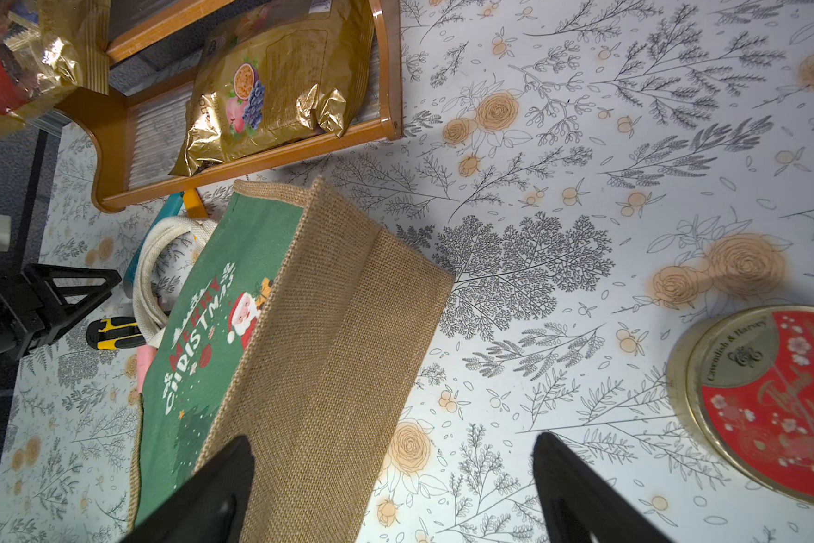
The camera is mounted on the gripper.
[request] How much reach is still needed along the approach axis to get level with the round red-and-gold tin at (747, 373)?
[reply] Approx. 79 millimeters
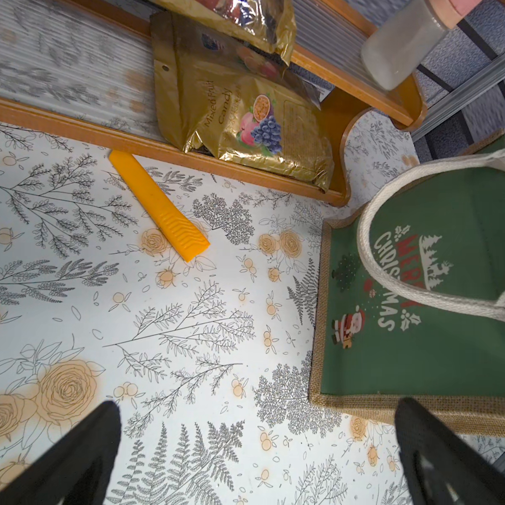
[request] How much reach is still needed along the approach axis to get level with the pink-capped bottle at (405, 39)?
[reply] Approx. 306 millimeters
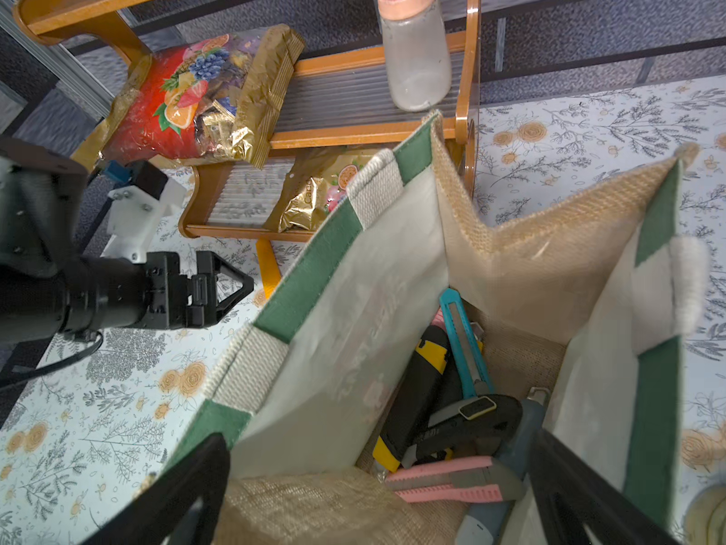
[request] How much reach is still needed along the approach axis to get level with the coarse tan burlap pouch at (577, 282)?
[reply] Approx. 125 millimeters
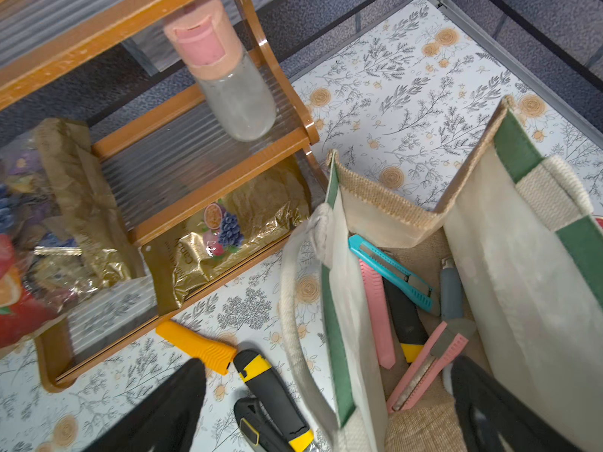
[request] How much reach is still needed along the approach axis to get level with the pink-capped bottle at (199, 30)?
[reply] Approx. 160 millimeters
